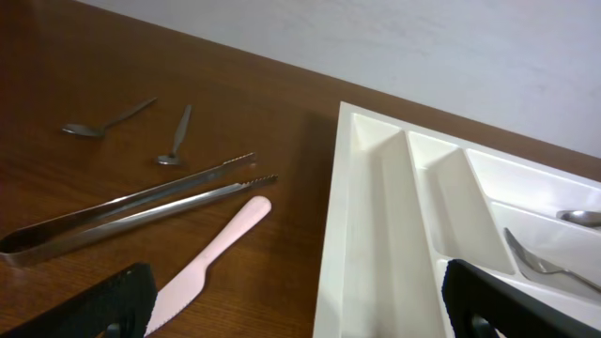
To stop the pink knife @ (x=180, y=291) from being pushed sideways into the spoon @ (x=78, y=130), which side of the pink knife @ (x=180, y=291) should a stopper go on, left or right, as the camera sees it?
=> Left.
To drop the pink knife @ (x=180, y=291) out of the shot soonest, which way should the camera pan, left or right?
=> Right.
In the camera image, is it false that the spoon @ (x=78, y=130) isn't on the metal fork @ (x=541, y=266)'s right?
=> No.
